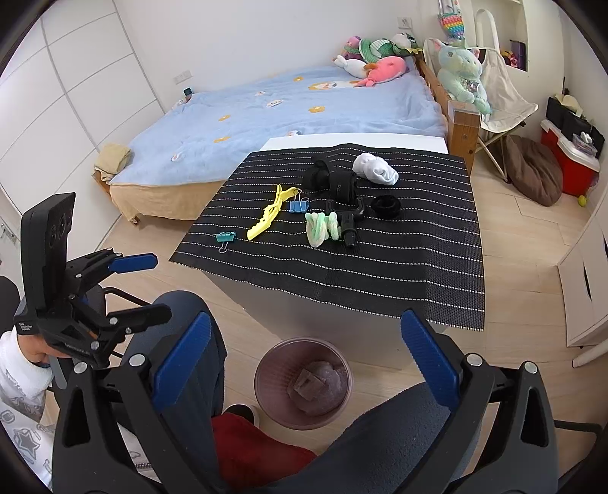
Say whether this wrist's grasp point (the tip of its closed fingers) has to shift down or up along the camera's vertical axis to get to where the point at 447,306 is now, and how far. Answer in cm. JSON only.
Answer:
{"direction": "down", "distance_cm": 2.1}

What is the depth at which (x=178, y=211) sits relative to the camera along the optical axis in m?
0.975

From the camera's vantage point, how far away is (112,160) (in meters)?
1.044

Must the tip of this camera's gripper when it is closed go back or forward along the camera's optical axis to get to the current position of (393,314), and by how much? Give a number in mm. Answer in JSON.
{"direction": "forward", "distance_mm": 74}

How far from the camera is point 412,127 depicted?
1.451 feet

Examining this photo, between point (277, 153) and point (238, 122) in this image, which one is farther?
point (238, 122)

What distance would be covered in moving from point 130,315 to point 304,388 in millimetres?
552

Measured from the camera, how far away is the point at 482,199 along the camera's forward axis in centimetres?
83.3

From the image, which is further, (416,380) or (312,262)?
(416,380)

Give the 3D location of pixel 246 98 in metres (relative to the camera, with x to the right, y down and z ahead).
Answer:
(-0.352, -0.905, 1.199)

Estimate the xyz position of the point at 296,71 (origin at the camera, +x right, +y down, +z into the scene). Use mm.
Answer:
(-52, -1182, 1263)

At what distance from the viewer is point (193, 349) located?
86mm

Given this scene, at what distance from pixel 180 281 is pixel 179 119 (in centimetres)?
112.1

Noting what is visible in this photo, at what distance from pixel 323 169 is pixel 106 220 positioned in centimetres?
214.7

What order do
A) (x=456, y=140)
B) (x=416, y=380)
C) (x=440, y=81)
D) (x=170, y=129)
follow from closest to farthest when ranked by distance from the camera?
1. (x=456, y=140)
2. (x=416, y=380)
3. (x=440, y=81)
4. (x=170, y=129)

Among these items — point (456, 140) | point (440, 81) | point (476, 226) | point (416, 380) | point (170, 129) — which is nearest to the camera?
point (476, 226)

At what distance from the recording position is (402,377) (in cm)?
54.3

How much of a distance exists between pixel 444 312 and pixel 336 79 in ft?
4.372

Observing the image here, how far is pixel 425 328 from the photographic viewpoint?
8.6cm

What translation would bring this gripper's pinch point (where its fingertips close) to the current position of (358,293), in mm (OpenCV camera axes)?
(54, 11, 98)

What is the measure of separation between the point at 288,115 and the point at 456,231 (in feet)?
2.534

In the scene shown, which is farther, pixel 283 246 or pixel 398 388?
pixel 398 388

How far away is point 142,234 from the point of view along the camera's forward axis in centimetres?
132.5

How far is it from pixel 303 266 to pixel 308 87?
1.154m

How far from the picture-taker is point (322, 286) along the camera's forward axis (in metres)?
0.242

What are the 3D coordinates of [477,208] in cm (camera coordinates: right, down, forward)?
(76.5, -16.7, 81.2)

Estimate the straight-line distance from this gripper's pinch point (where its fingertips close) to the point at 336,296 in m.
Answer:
0.108
